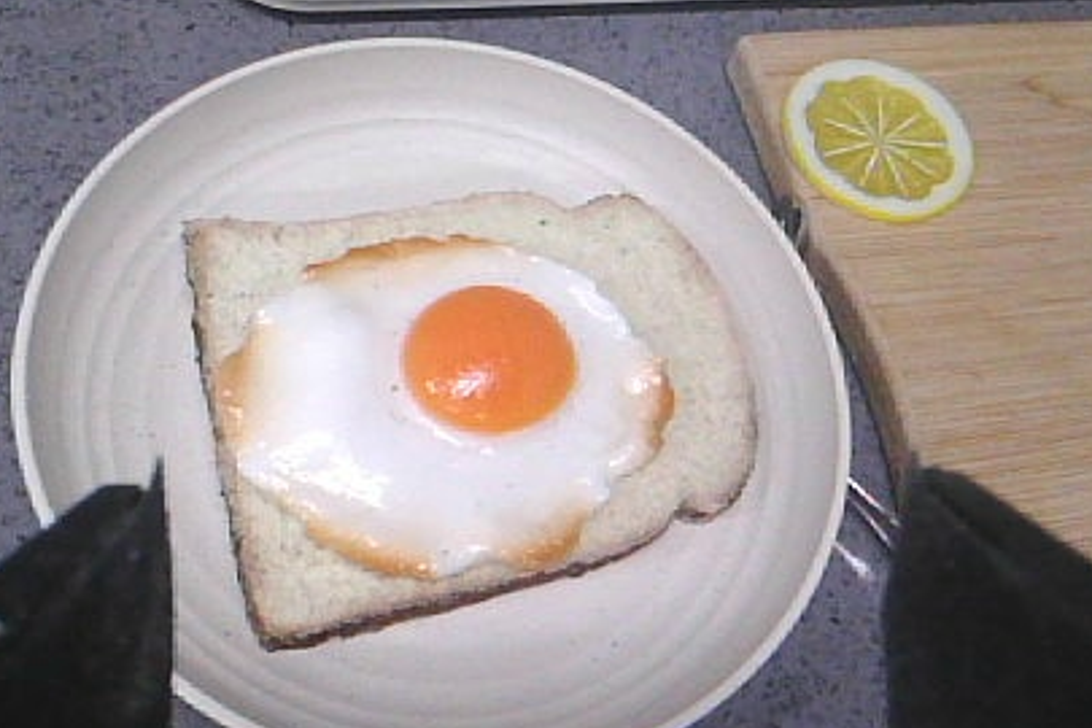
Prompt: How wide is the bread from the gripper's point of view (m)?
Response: 0.132 m

